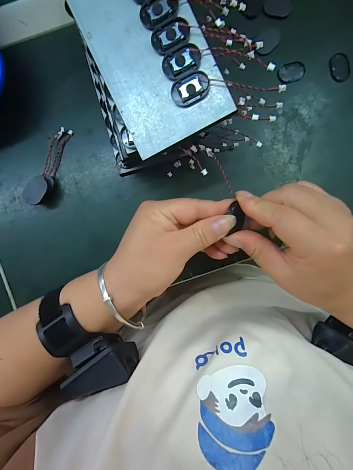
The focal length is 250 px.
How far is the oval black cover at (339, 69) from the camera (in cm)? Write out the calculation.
Edges: (339, 52), (339, 82)
True span ≈ 3.2 cm
Span in the image = 82 − 52 = 30 px
Depth = focal length × true span / span in the image = 250 × 3.2 / 30 = 26.7 cm
